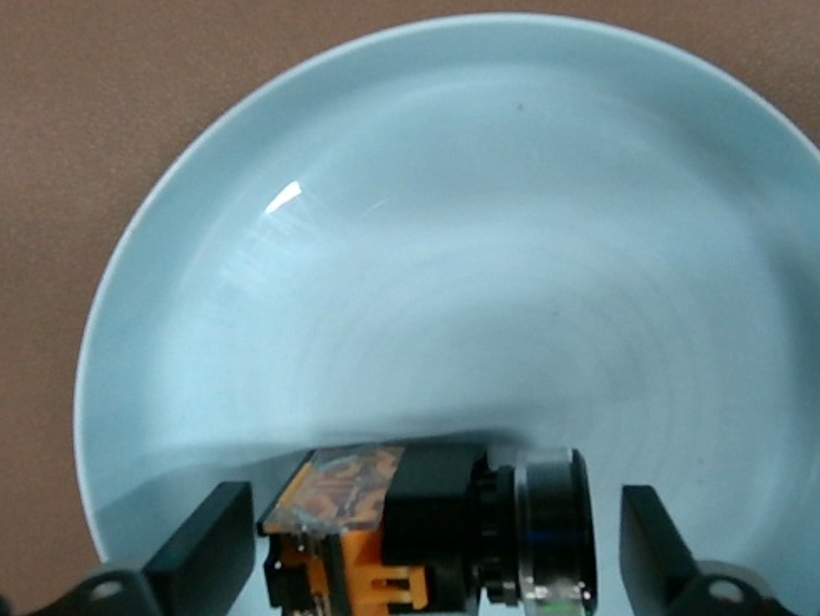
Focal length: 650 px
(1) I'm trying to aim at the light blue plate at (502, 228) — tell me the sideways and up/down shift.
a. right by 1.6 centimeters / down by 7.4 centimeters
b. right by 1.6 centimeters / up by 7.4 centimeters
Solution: b
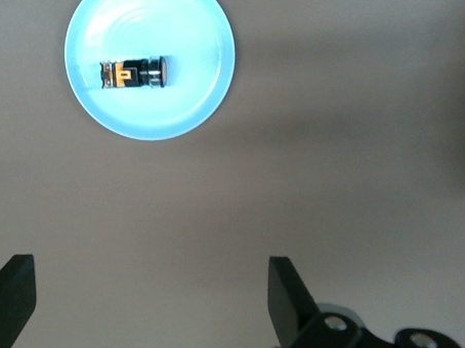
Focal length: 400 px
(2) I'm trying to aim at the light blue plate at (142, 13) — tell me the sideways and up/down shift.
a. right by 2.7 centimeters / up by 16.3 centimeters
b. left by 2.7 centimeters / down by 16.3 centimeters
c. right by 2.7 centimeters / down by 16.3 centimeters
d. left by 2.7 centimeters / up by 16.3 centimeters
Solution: d
